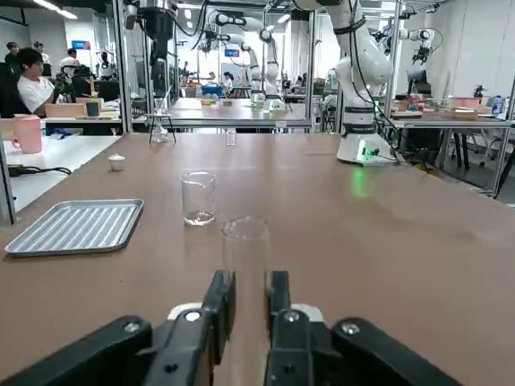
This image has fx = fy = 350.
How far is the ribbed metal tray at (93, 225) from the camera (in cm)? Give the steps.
Real size ≈ 21.0 cm
Edges: (24, 230), (136, 223)
Size in the image = √((136 − 24)² + (230 − 223)²) = 112 px
Depth = focal length × real size ÷ size in the image = 350 × 21.0 ÷ 112 = 65.6 cm
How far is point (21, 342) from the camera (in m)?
0.404
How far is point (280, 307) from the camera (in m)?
0.117
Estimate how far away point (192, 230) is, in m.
0.713
